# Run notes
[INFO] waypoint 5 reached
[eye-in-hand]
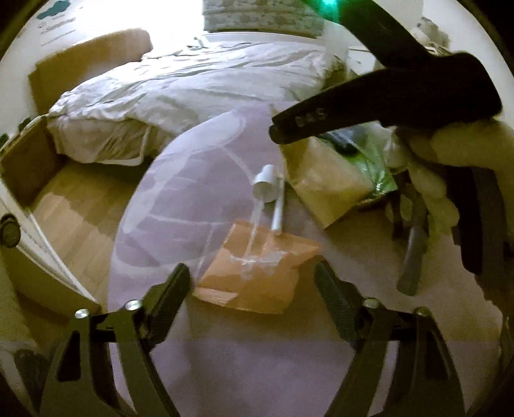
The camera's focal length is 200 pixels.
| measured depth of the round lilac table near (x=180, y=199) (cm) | 16.8 |
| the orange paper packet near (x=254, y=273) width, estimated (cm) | 5.8 |
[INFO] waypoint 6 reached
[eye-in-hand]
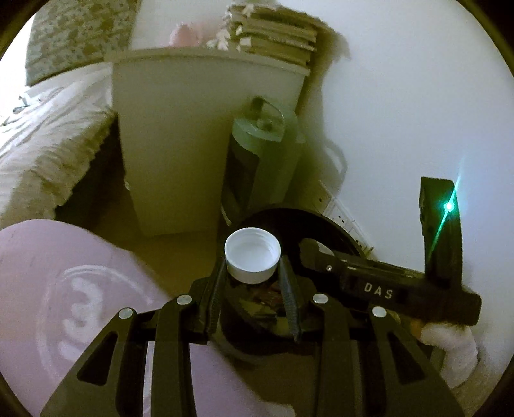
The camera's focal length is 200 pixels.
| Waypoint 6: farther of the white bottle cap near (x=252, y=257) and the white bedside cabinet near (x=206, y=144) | white bedside cabinet |
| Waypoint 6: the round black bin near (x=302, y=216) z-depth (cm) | 39.9 |
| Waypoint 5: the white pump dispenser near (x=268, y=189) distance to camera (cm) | 16.4 |
